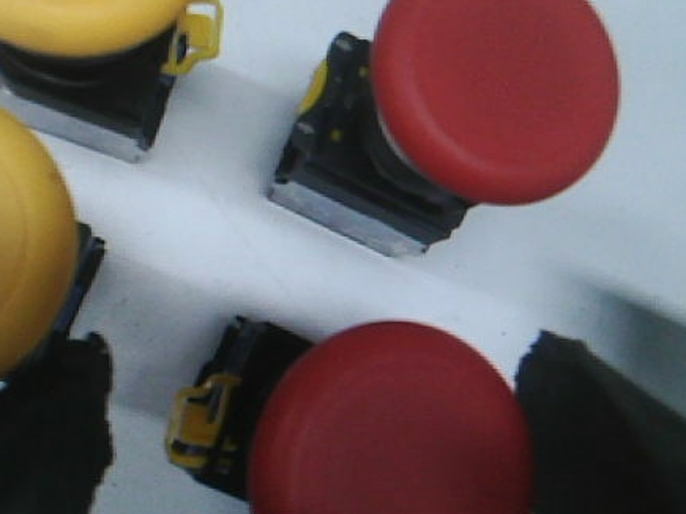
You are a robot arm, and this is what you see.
### In this picture, how far from the camera is the red button at (390, 470) in centimetres? A rough figure will do. Number only.
10

### Which is nearer to us in this shot, the point at (63, 246) or the point at (84, 212)?
point at (63, 246)

### Relative to the camera, is the point at (540, 5) nearer than the point at (84, 204)?
Yes.

### Distance from camera: which is greater, the point at (565, 443) or the point at (164, 133)?
point at (164, 133)

### So how far away from us is the point at (395, 399) in this picture in centimetres? A rough figure will do. Number only.
10

